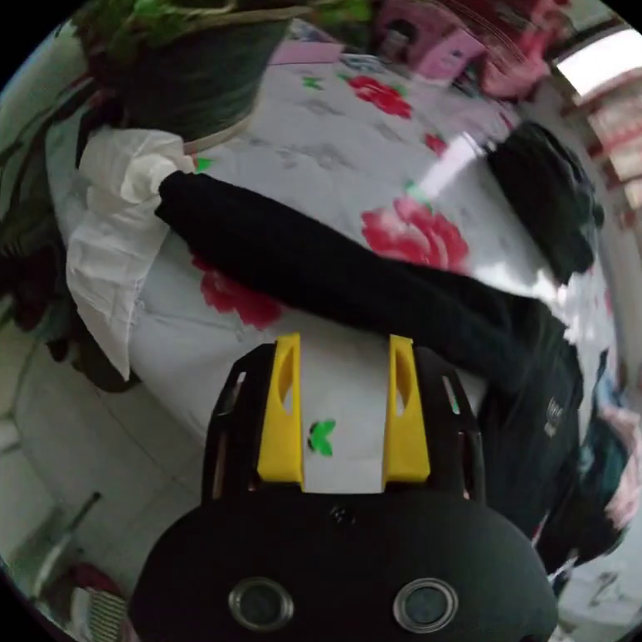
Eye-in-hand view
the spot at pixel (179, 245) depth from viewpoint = 0.23 meters
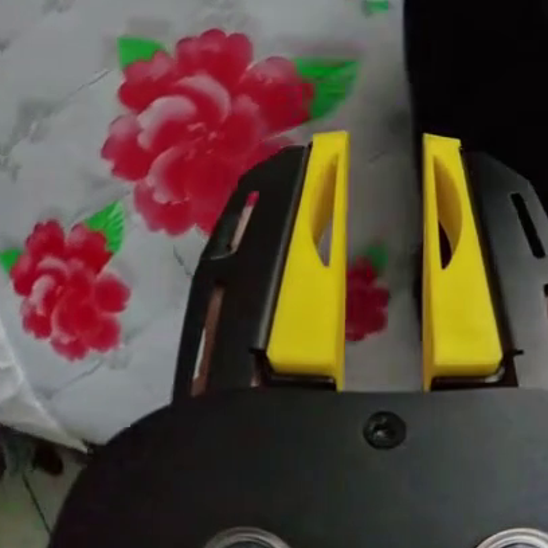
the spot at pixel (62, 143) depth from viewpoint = 0.38 meters
